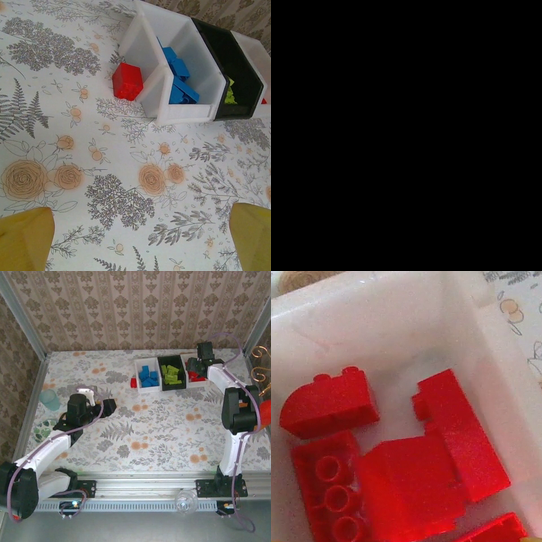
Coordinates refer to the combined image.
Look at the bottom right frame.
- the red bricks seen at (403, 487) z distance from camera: 15.6 cm
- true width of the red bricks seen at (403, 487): 4.3 cm
